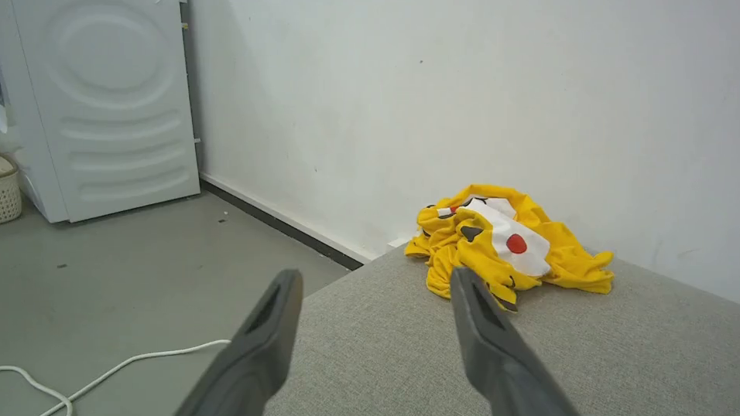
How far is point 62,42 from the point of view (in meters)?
1.05

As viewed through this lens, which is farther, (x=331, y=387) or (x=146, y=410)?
(x=146, y=410)

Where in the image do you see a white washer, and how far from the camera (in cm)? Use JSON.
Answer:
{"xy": [99, 87], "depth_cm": 114.5}

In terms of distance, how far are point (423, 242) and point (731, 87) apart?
48.0cm

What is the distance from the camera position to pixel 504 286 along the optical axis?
35.5 centimetres

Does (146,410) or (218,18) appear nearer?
(146,410)

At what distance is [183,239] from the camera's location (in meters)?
1.23

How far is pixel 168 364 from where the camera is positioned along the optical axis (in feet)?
2.50

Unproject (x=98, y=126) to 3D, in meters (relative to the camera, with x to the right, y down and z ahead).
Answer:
(-0.807, -0.243, 1.170)

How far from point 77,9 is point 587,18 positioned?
1244 mm

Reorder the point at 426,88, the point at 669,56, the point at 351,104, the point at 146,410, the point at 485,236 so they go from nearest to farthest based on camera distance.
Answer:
the point at 485,236 < the point at 669,56 < the point at 146,410 < the point at 426,88 < the point at 351,104

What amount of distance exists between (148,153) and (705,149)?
1.45 m

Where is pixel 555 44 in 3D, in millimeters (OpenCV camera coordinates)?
(308, -273, 627)

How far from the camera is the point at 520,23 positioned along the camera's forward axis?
0.65m

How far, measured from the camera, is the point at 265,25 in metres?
1.09

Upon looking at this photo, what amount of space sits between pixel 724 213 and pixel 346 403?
2.005ft

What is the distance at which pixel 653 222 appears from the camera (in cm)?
59.2

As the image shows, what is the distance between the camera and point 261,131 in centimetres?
124.2
